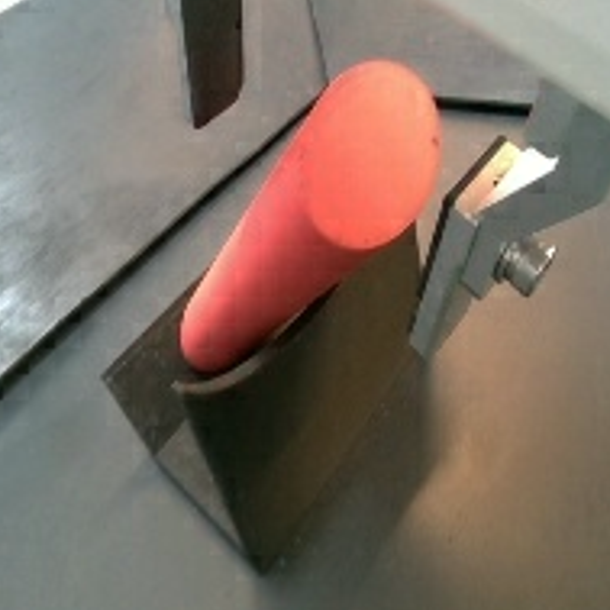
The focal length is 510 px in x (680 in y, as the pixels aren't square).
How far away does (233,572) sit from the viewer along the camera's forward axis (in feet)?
0.65

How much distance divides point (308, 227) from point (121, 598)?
0.15m

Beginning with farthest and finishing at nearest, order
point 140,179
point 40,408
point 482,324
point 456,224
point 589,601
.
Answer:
1. point 140,179
2. point 40,408
3. point 482,324
4. point 589,601
5. point 456,224

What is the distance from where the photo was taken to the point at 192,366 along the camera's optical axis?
0.843ft

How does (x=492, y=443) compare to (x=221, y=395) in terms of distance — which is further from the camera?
(x=492, y=443)

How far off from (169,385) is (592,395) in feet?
0.62

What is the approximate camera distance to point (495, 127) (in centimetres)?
35.7

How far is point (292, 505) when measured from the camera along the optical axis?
19.9cm

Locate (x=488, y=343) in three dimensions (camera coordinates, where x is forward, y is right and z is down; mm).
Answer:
(236, 84, 13)

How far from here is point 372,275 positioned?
0.683ft

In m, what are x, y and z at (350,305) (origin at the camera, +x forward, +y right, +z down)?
(0.201, 0.018, 0.000)

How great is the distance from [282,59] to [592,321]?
0.34 metres

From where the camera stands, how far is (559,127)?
3.71 inches

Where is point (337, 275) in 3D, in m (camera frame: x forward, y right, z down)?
(0.146, 0.009, -0.006)

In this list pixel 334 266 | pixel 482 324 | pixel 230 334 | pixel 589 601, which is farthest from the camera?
pixel 482 324

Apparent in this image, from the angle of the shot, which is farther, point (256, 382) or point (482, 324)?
point (482, 324)

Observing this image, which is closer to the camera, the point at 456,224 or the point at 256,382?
the point at 456,224

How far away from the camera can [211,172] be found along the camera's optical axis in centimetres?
42.0

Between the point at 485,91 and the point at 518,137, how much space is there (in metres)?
0.04

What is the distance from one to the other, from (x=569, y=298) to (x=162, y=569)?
204 mm

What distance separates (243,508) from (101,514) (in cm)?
9.8

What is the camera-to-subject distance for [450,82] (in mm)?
390

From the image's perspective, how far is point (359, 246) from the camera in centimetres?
13.0
